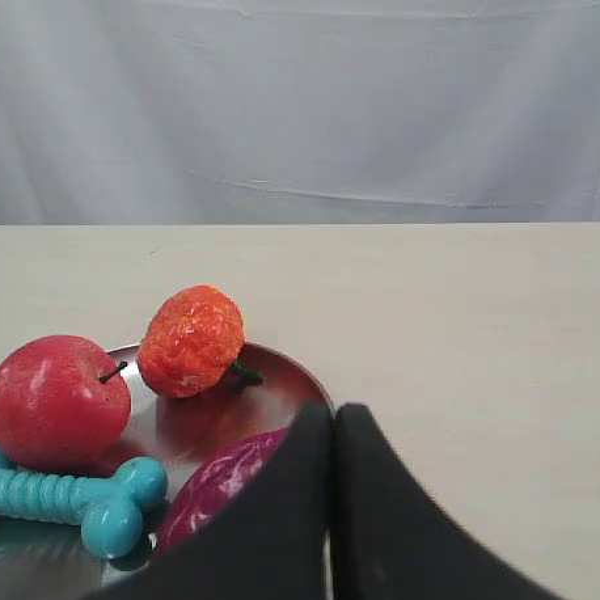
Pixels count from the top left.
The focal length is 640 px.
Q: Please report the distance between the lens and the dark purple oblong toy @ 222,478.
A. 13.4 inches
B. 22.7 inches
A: A
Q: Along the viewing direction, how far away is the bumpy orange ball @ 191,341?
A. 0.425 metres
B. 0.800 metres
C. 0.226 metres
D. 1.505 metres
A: A
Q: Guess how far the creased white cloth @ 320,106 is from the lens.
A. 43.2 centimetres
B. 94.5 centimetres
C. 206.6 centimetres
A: B
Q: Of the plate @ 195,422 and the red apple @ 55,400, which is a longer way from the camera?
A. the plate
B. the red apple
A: A
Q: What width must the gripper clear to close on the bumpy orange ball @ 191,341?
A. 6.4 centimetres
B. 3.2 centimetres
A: A
